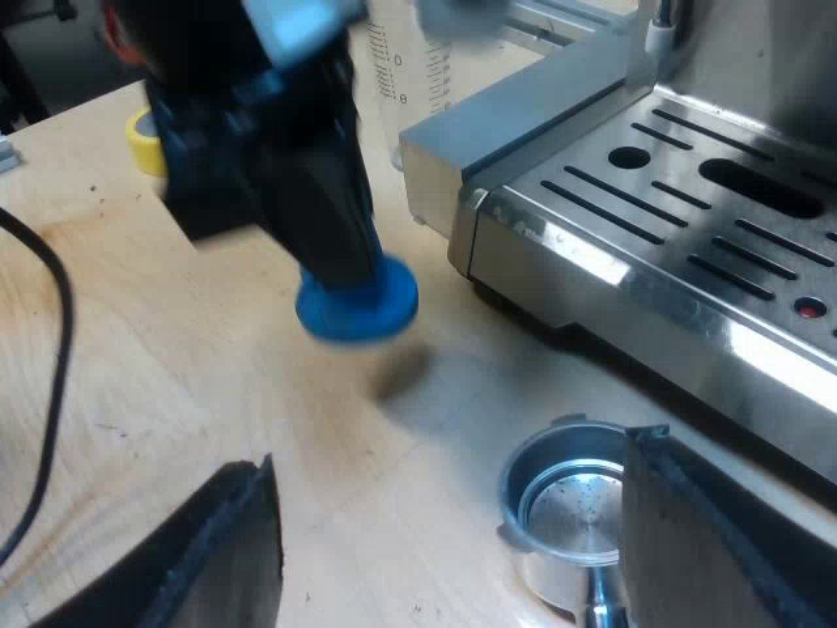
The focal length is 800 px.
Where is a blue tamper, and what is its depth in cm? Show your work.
Position in the image: (356, 304)
Edge pixels: (299, 318), (416, 285)
Span in the image = √((416 - 299)² + (318 - 285)²) = 122 px
Real span ≈ 4.8 cm
Depth = focal length · real span / span in the image = 800 · 4.8 / 122 = 31.5 cm
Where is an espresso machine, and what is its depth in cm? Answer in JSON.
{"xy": [654, 221], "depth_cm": 33.6}
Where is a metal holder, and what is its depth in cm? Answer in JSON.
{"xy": [569, 504], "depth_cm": 28.9}
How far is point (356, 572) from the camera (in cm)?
29.8
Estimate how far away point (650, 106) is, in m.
0.40
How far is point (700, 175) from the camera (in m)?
0.35
